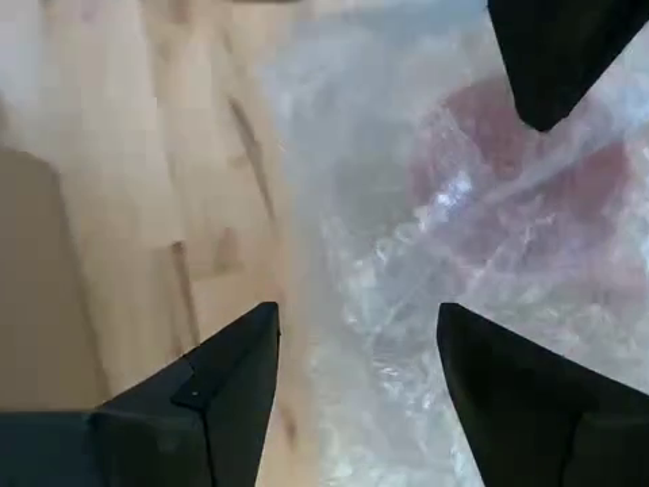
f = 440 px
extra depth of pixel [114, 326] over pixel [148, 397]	10.1 in.
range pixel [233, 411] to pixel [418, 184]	9.4 in.
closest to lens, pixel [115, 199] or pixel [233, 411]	Pixel [233, 411].
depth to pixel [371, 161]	11.6 in.
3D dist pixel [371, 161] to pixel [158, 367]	8.1 in.
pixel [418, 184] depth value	11.3 in.
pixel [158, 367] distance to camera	12.0 in.
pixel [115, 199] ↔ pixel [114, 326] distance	3.8 in.
